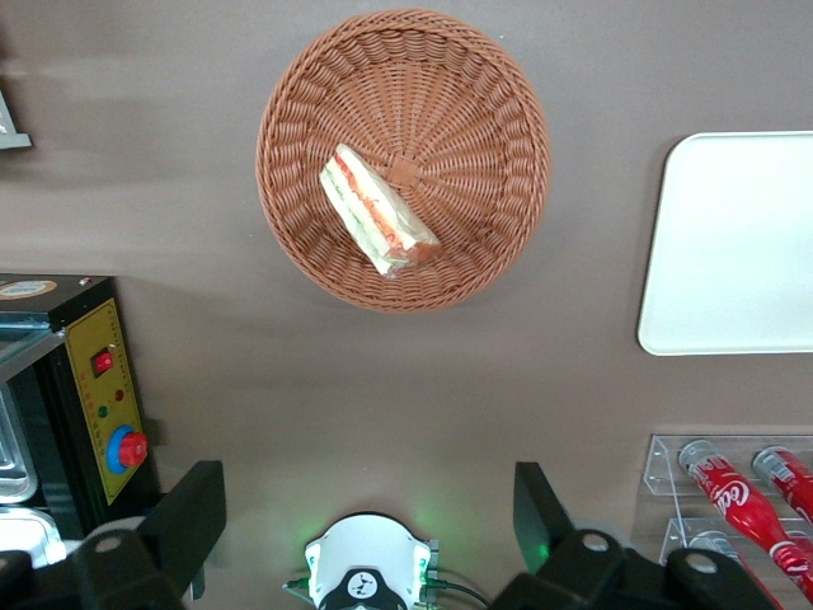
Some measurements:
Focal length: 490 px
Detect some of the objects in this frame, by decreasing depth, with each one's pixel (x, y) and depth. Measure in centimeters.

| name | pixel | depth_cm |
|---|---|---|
| white rectangular tray | [731, 264] | 58.5 |
| red soda bottle | [741, 505] | 57.6 |
| black yellow toy oven | [74, 459] | 53.7 |
| round wicker basket | [442, 112] | 50.7 |
| wrapped sandwich | [377, 219] | 46.4 |

